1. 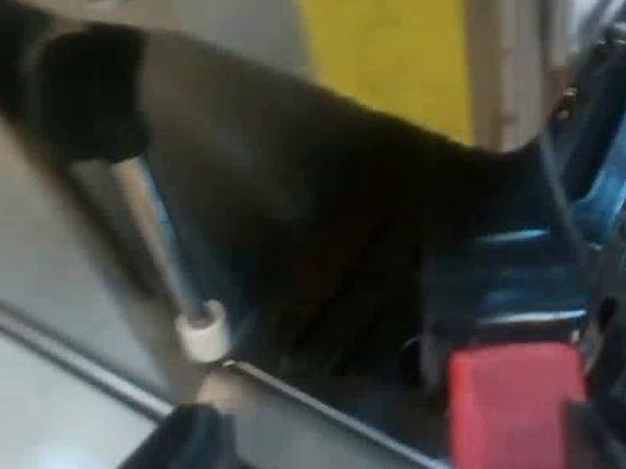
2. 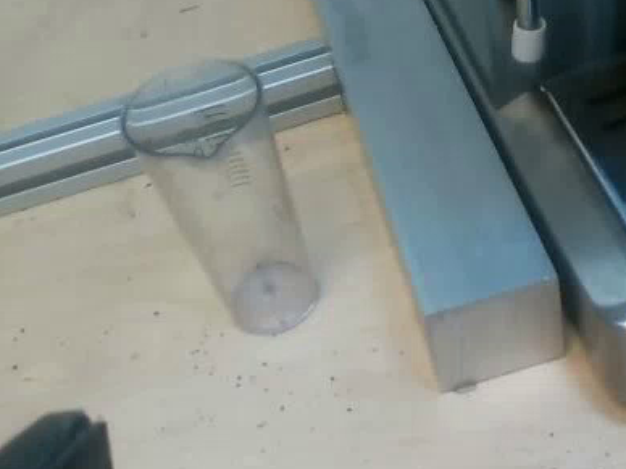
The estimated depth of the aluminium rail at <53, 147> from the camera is 50.2 cm.
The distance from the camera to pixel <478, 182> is 38.0 cm.
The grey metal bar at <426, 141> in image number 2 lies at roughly 40.2 cm from the camera.
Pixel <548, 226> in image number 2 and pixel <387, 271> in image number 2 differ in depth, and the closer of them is pixel <548, 226> in image number 2.
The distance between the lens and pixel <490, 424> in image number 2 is 36.4 cm.
